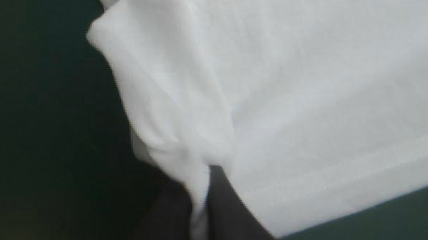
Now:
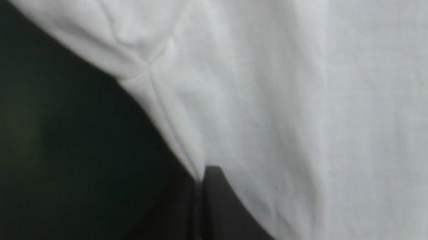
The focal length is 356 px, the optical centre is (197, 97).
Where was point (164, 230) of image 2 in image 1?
on the gripper
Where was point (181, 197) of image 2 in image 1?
on the gripper
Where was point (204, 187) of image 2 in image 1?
on the gripper
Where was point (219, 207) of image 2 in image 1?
on the gripper
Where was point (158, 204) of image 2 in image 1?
on the gripper
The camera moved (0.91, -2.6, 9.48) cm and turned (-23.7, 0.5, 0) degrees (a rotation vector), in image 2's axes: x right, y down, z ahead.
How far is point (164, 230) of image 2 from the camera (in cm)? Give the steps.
Match in image 1: it moves with the camera, so can't triangulate
Estimated depth ≈ 7.9 cm
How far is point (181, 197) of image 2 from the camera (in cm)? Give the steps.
Match in image 1: it moves with the camera, so can't triangulate
Estimated depth ≈ 9.3 cm
